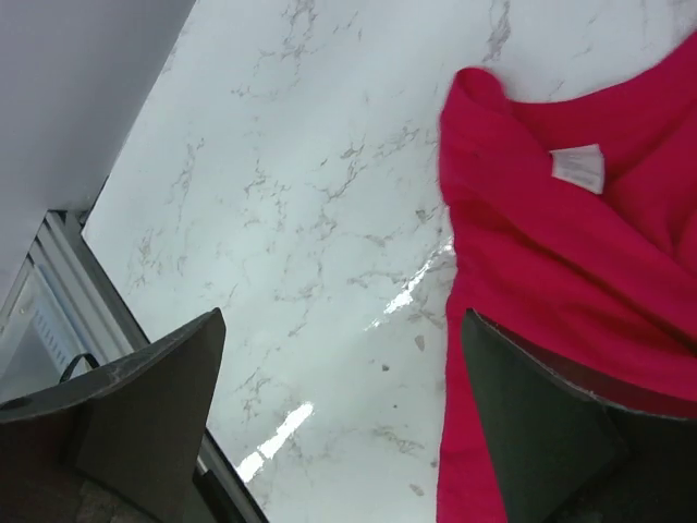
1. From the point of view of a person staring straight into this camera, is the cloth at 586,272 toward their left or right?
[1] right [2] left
[2] left
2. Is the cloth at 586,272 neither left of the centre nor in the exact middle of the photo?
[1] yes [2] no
[1] yes
